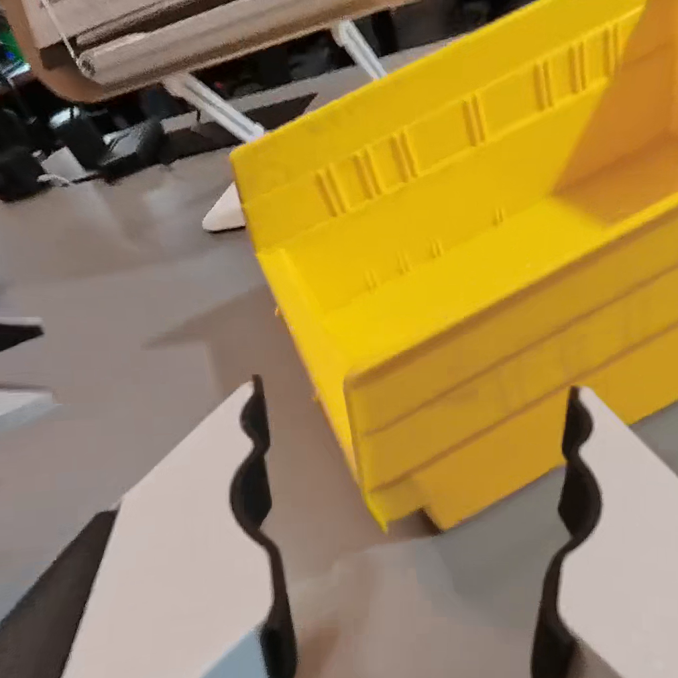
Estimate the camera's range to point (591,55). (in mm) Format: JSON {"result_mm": 327}
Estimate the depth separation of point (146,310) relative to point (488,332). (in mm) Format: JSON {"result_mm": 317}
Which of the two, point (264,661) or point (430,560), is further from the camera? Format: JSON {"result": "point (430,560)"}
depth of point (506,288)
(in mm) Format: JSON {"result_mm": 143}
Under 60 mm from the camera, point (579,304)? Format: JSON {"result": false}
